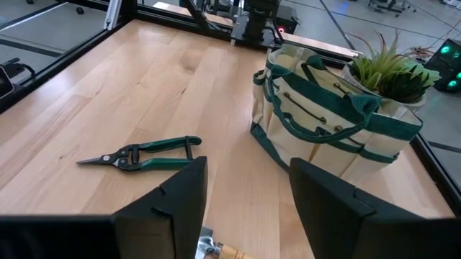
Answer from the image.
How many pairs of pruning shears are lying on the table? One pair
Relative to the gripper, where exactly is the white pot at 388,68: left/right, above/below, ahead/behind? 21.9 centimeters right, 2.0 centimeters up and 25.1 centimeters forward
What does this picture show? A wooden tabletop holds green-handled pruning shears, a cream and green fabric tote bag, a potted plant and a partly visible tool with a wooden handle, with dark gripper fingers in the foreground.
